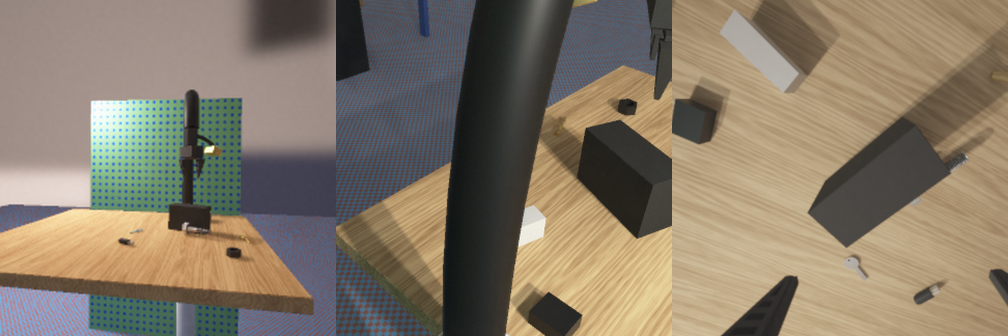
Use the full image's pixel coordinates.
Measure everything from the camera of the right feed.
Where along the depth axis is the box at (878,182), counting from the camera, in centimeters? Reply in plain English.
The camera sees the box at (878,182) at a depth of 19.1 centimeters.
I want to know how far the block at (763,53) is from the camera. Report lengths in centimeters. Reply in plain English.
The camera sees the block at (763,53) at a depth of 22.4 centimeters.
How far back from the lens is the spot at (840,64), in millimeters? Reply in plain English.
From the lens, the spot at (840,64) is about 244 millimeters away.
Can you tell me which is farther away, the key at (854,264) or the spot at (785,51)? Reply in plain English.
Comparing the key at (854,264) with the spot at (785,51), the object at greater depth is the key at (854,264).
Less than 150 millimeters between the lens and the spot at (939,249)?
no
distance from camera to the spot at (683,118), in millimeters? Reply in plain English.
From where the picture was taken, the spot at (683,118) is about 274 millimeters away.
